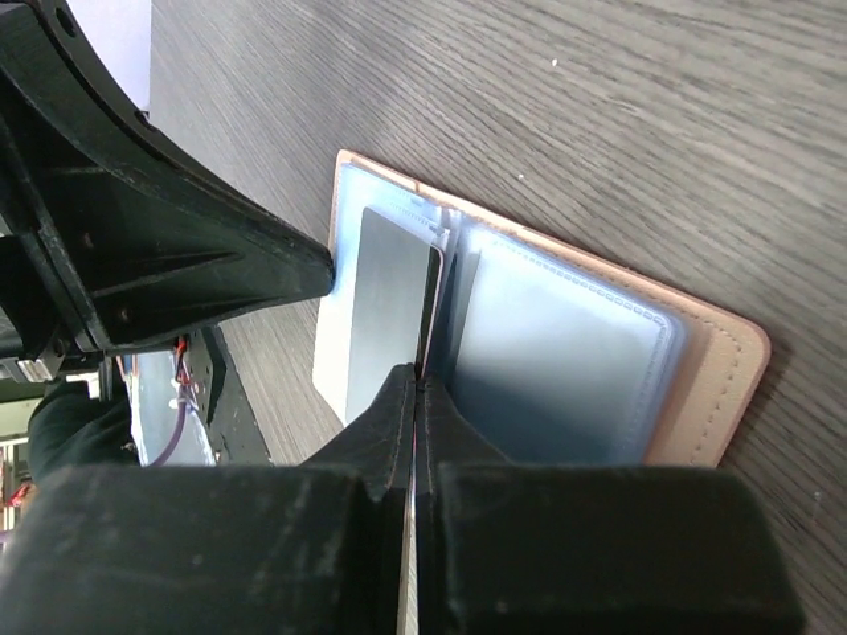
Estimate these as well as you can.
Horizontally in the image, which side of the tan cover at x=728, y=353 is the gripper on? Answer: left
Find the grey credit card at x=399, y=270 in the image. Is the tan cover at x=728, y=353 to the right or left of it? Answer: right
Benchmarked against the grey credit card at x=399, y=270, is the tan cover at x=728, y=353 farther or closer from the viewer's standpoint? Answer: closer
